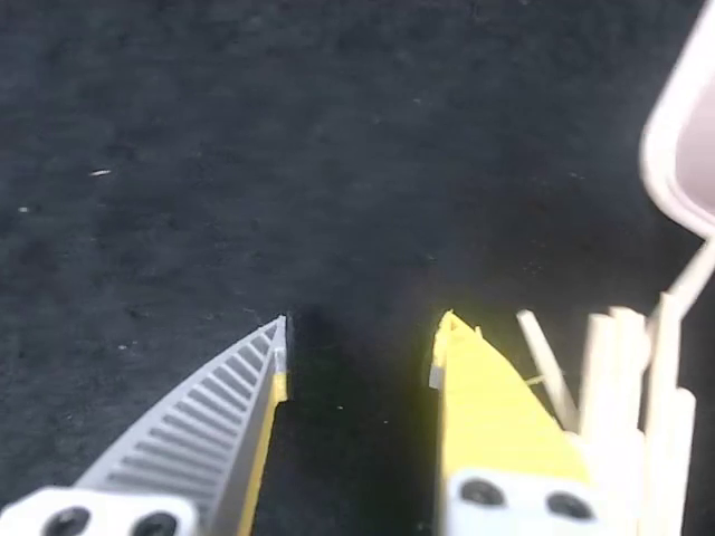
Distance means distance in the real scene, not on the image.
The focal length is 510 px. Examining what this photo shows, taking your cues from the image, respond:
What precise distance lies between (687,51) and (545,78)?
0.040 m

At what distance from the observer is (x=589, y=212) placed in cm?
13.7

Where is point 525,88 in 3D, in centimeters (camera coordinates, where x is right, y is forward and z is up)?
(4.7, 13.2, 4.5)

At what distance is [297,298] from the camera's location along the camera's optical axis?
0.130 metres

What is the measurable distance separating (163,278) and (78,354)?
0.091ft

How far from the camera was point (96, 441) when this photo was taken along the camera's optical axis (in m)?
0.128

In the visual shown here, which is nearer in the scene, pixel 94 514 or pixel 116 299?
pixel 94 514

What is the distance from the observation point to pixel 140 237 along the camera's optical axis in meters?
0.125

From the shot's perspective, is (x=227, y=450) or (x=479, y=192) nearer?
(x=227, y=450)

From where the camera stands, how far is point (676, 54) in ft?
0.446

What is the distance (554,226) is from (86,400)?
0.421ft

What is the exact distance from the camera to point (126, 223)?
0.125 metres

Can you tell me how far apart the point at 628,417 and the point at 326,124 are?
10.6 cm

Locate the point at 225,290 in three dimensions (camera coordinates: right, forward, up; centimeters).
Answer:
(-3.0, 12.8, -0.7)

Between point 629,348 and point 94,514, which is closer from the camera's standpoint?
point 94,514

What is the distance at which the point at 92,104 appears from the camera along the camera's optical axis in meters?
0.121

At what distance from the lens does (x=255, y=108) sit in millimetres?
126

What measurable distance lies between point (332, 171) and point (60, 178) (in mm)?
65

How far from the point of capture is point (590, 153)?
136 millimetres

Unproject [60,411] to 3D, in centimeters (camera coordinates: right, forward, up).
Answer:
(-7.0, 12.6, -3.7)

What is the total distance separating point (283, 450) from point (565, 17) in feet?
0.441
